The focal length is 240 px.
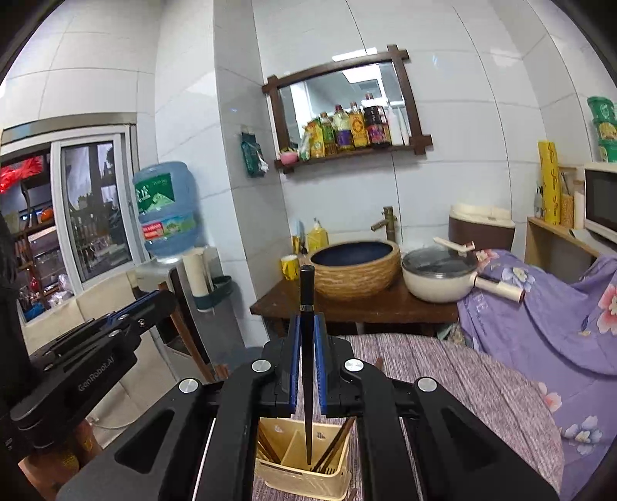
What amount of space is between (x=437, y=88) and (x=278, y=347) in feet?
4.106

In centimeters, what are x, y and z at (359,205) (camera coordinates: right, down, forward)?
(25.0, -26.4, 112.9)

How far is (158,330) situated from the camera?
983 mm

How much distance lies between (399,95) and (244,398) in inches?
49.08

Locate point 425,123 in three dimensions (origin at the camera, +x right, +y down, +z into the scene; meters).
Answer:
(0.542, -0.630, 0.870)

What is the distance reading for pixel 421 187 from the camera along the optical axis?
0.985m

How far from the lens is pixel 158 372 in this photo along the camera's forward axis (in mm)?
960

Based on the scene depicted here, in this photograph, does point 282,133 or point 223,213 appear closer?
point 223,213

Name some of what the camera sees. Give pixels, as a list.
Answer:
- black chopstick (307,365)

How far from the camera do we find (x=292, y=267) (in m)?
1.179

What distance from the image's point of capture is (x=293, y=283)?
1144 mm

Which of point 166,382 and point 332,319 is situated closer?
point 332,319

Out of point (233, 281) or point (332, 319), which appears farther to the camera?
point (233, 281)

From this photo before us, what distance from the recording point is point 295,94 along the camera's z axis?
104.8 centimetres

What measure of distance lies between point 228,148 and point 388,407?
1019mm

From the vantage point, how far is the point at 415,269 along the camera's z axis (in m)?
0.722

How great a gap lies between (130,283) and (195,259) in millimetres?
462

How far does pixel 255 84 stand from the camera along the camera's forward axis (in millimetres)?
1000
